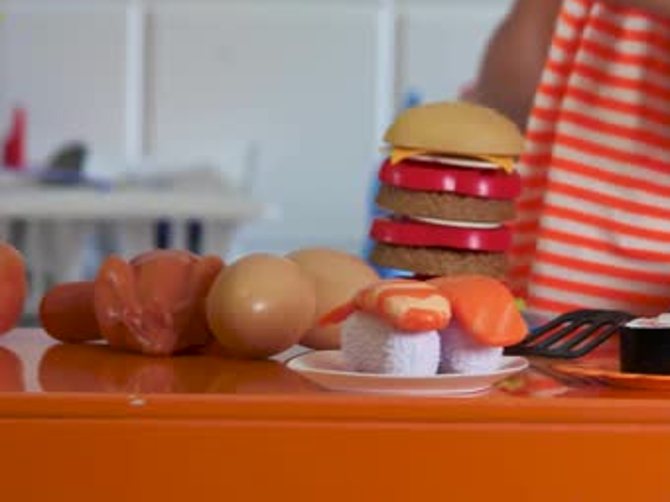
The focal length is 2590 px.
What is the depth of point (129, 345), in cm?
126.5
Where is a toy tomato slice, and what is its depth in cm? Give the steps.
Position in the image: (440, 235)
Opposite edges: (371, 229), (511, 241)
Size in pixels = √((511 − 371)² + (241 − 229)²) = 141 px
Real size ≈ 7.3 cm
Depth = focal length × real size / size in pixels = 2590 × 7.3 / 141 = 134.1 cm
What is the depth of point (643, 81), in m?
1.648
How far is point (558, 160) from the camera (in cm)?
165.6
